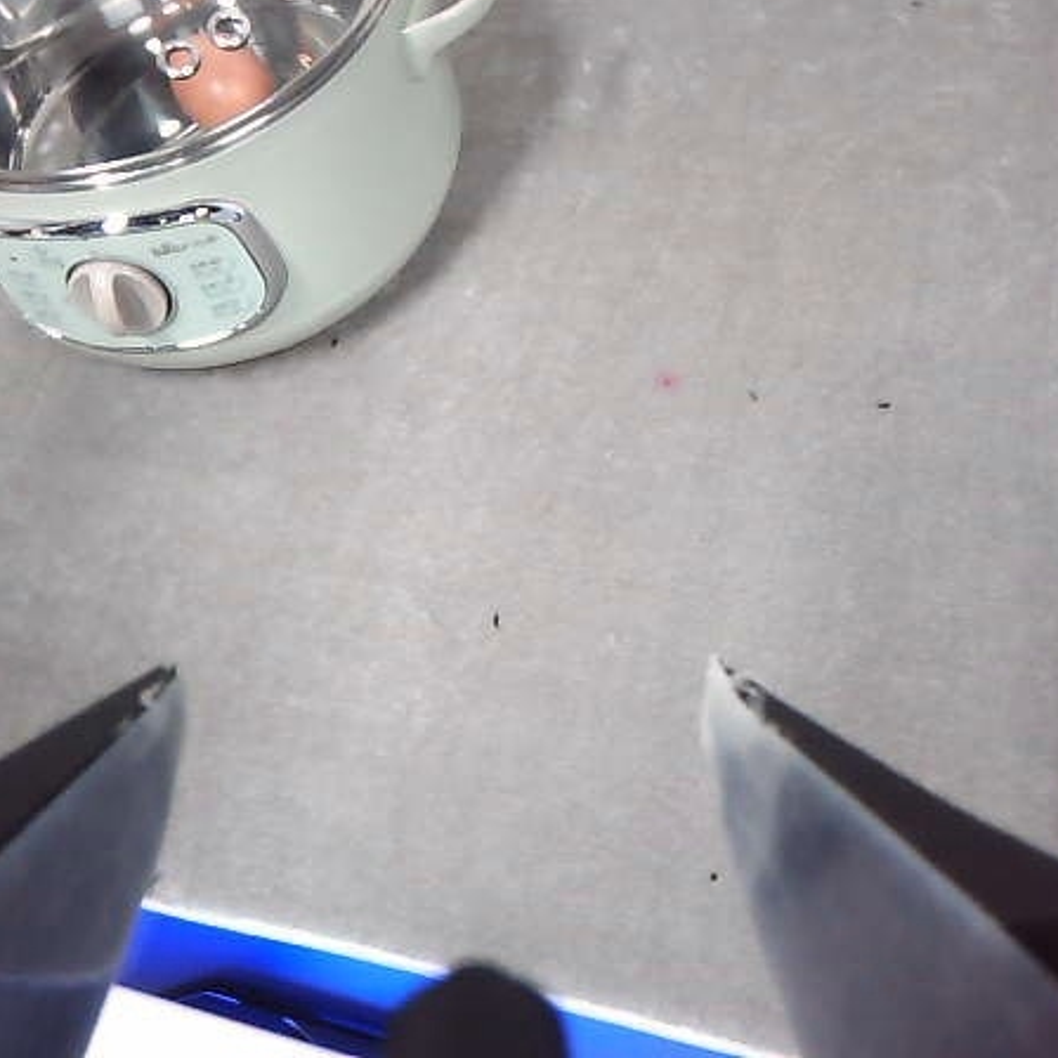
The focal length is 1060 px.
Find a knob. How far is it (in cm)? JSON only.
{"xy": [121, 296], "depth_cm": 41.4}
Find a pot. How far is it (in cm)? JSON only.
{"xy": [237, 138], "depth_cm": 38.3}
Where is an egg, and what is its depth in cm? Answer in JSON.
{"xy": [232, 83], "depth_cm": 50.5}
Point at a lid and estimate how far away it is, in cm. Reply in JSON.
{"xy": [31, 55], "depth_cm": 48.3}
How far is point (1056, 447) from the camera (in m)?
0.423
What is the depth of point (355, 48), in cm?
40.1
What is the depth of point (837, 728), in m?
0.386
